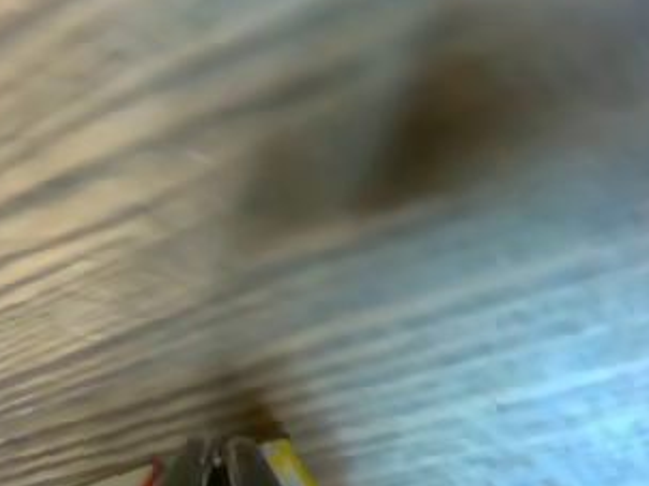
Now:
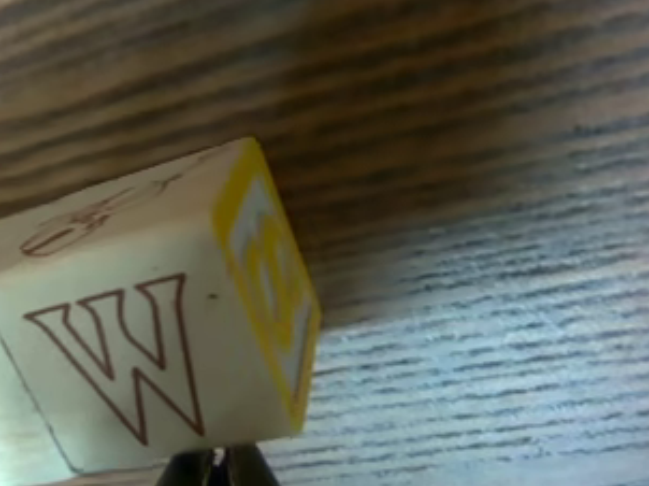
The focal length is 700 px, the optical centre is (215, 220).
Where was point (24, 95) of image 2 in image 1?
[116, 396]
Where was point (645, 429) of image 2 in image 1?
out of view
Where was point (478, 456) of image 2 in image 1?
out of view
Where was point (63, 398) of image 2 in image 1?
out of view
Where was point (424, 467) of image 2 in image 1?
out of view
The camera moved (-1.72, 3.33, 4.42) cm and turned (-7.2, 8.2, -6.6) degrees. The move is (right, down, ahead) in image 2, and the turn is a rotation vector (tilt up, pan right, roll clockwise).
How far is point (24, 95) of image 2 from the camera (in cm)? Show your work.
Match in image 1: (116, 396)
Lens distortion: small
With the camera's turn undone = (116, 396) rotated by (7.2, -8.2, 6.6) degrees = (0, 291)
Parallax in y = 291 − 95 = 196 px
Pixels from centre = 291 − 220 = 71 px
Depth = (focal length × move down − pixels from centre × move ahead) ÷ parallax = (700 × 3.33 − 71 × 4.42) ÷ 196 = (2331 − 313.82) ÷ 196 = 2017.18 ÷ 196 = 10.3 cm
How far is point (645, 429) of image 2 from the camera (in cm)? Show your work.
Match in image 1: out of view, so can't triangulate
Depth ≈ 10.2 cm
